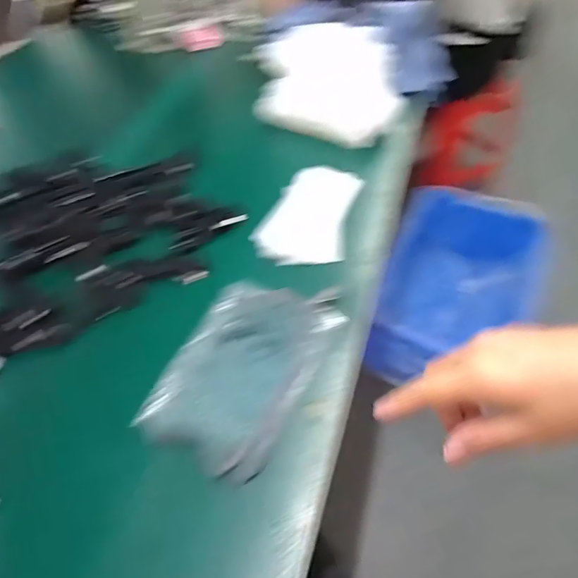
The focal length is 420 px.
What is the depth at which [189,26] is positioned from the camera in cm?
101.9

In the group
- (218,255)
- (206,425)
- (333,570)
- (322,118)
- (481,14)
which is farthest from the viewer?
(481,14)

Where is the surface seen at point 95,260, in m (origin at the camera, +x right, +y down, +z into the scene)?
(-0.254, -0.038, 0.550)

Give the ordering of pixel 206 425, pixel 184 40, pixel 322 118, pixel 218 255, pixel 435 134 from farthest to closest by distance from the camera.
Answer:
pixel 435 134 → pixel 184 40 → pixel 322 118 → pixel 218 255 → pixel 206 425

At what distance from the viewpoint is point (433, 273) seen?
1455 millimetres

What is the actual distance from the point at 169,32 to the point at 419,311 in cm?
113.9

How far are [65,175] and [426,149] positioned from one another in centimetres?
138.5

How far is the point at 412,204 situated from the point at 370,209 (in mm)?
763

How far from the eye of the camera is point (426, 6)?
0.772 metres

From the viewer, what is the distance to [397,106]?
2.304 feet

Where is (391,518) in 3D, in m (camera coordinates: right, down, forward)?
(0.223, 0.498, 0.909)

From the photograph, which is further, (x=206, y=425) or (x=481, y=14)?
(x=481, y=14)

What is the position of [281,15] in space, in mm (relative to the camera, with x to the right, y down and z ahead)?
(-17, -630, 963)

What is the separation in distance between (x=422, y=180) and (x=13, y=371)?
5.404ft

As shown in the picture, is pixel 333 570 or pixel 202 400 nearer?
pixel 202 400

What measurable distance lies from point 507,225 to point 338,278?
97.2cm

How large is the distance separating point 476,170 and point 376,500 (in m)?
1.259

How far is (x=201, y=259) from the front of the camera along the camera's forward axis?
567mm

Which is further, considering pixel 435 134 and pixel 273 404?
pixel 435 134

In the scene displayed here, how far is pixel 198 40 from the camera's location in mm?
984

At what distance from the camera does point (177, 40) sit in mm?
1000

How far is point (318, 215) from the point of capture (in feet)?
1.946

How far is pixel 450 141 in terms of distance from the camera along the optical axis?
5.225 feet
